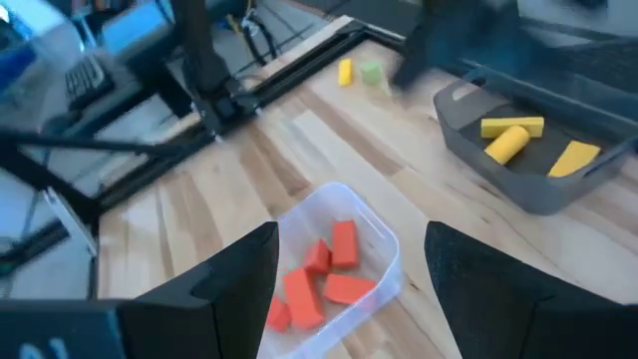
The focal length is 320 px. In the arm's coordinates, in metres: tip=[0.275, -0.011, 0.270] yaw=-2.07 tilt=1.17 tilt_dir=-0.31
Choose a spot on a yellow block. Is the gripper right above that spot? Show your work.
Yellow block: pixel (581, 153)
Going straight down, the gripper lands: below the picture
Error right in the picture ≈ 0.209 m
Error up in the picture ≈ 0.226 m
Picture right, in the arm's axes = (cos(yaw), sin(yaw)) = (cos(-2.07), sin(-2.07)) = (-0.479, -0.878)
Picture up, in the arm's axes = (-sin(yaw), cos(yaw)) = (0.878, -0.479)
Move = error right · picture right + error up · picture up = 0.209 · (-0.479, -0.878) + 0.226 · (0.878, -0.479) = (0.098, -0.292) m
New position = tip + move = (0.275, -0.011) + (0.098, -0.292) = (0.373, -0.303) m
Distance to move = √(0.098² + (-0.292)²) = 0.308 m
Lined up (within 0.02 m)? 0.308 ≥ 0.02, so no
